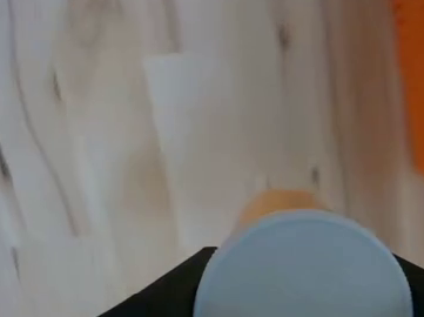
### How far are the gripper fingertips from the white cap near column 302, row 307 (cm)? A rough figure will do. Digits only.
3

